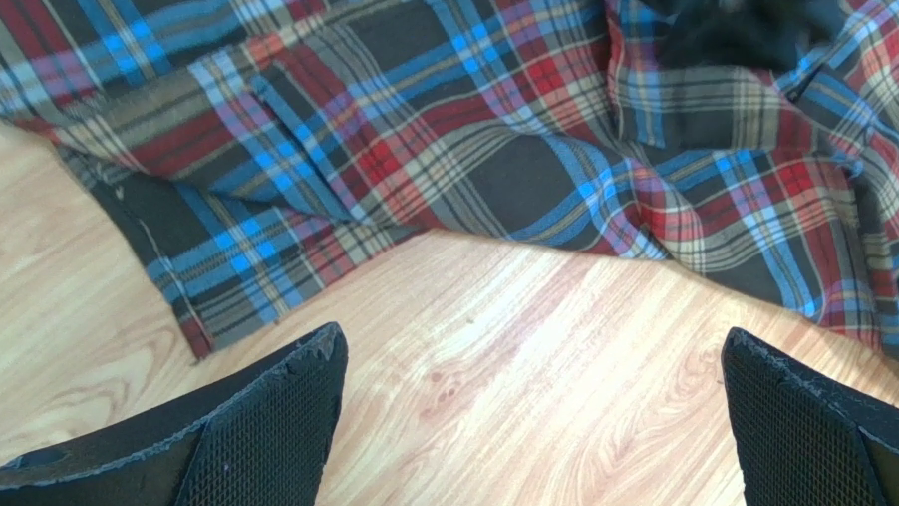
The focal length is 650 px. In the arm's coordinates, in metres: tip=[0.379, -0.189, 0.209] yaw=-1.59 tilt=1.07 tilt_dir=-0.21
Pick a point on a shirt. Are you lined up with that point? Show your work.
Shirt: at (487, 123)
Where the gripper would land, going straight down: (409, 357)
Gap right in the image ≈ 0.033 m
Gap up in the image ≈ 0.123 m
Image right, in the arm's axes = (cos(yaw), sin(yaw)) = (cos(-1.59), sin(-1.59)) = (-0.019, -1.000)
Image up, in the arm's axes = (-sin(yaw), cos(yaw)) = (1.000, -0.019)
Move = gap right × image right + gap up × image up = 0.033 × (-0.019, -1.000) + 0.123 × (1.000, -0.019) = (0.122, -0.035) m
Goal = tip + move = (0.379, -0.189) + (0.122, -0.035) = (0.501, -0.224) m
Distance to move = √(0.122² + (-0.035)²) = 0.127 m
Lined up (within 0.02 m)? 0.127 ≥ 0.02, so no
